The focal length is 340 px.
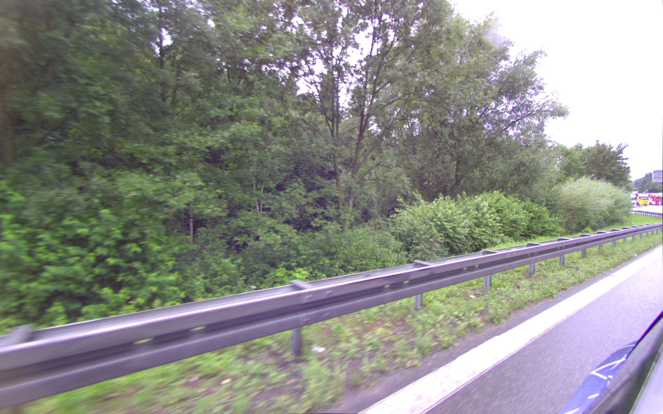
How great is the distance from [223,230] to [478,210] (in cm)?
1214

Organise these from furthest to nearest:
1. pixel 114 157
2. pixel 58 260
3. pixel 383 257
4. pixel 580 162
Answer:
pixel 580 162
pixel 383 257
pixel 114 157
pixel 58 260

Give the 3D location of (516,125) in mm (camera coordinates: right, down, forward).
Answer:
(12605, -4996, 22883)

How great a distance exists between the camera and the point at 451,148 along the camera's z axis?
880 inches

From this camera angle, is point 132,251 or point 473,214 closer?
point 132,251

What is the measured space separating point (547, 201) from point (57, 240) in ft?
80.9

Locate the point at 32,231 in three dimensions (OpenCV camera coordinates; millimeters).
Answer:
(-5136, 476, 5973)

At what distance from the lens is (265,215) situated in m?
8.51

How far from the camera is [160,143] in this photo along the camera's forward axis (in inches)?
300

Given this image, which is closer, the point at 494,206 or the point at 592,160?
the point at 494,206

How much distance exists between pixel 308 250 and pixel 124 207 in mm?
5612

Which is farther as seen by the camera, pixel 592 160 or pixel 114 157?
pixel 592 160

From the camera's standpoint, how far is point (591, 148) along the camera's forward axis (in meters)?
53.8

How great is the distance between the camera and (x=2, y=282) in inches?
221

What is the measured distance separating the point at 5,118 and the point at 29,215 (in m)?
3.57

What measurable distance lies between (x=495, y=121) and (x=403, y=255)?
14.5 metres

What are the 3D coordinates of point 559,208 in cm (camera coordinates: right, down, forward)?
(1607, 37, 2365)

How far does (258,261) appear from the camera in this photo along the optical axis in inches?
380

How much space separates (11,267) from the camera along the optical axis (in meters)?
5.36

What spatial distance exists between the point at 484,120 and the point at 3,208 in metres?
23.9

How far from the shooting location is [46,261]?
5.81 m

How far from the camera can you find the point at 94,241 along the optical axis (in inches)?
242

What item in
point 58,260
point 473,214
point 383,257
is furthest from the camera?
point 473,214
